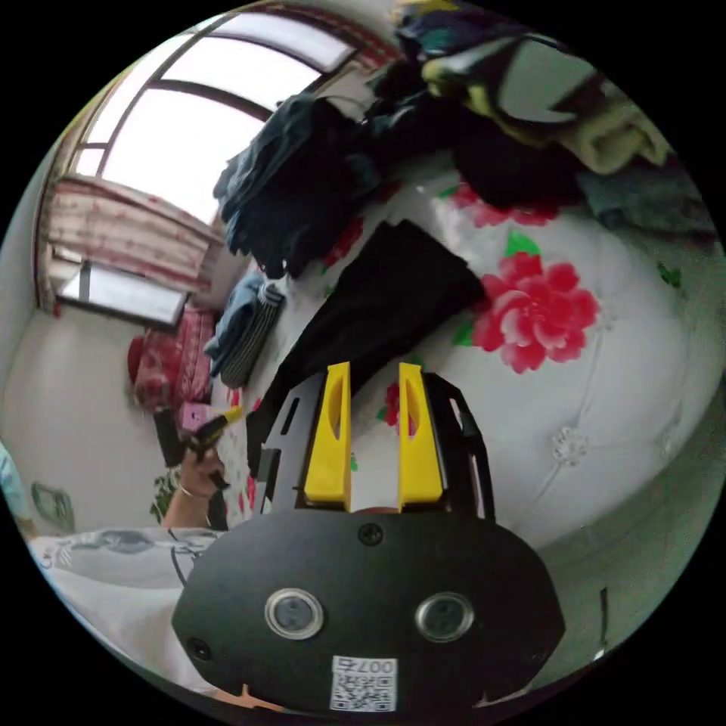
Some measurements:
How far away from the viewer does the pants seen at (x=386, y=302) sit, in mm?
approximately 305 mm
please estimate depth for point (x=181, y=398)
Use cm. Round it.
approximately 146 cm
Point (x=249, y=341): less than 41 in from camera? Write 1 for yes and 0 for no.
1
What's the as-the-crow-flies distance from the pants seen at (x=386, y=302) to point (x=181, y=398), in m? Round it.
approximately 2.03 m
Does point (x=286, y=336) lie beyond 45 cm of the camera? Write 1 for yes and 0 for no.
1
